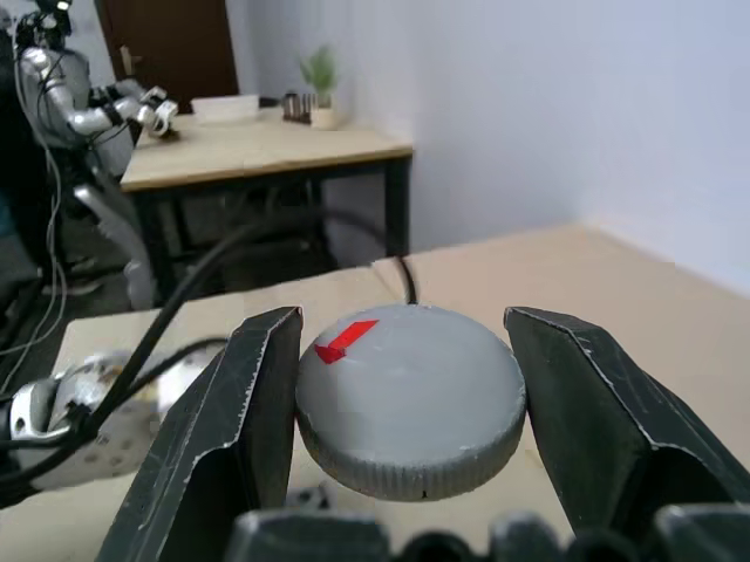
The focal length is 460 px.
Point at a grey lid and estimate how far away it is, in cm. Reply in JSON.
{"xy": [408, 398], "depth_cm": 8.6}
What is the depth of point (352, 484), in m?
0.080
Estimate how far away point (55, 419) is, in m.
0.247
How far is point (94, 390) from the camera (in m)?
0.252
